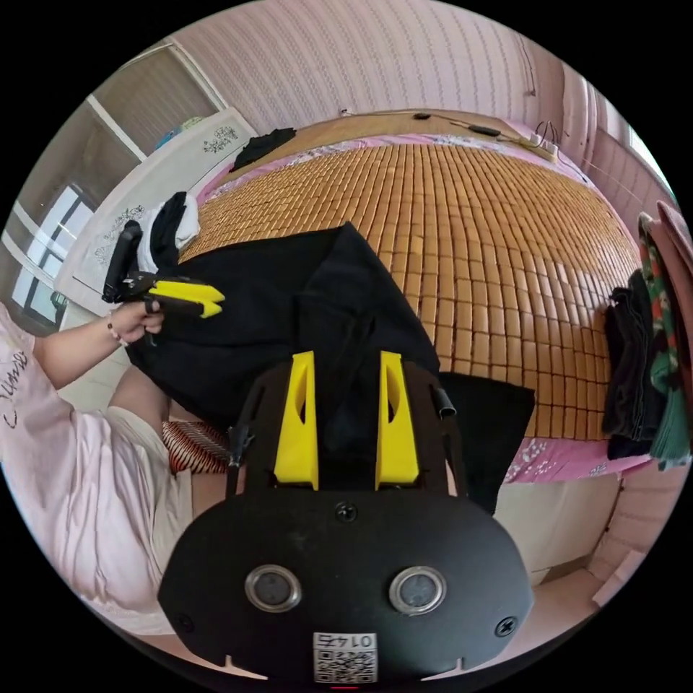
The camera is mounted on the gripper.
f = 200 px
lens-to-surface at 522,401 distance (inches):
5.8
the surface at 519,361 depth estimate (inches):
6.3
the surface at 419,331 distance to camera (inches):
7.6
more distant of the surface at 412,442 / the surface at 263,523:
surface at 412,442
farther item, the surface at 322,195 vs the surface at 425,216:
surface at 322,195
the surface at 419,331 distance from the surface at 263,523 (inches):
7.6
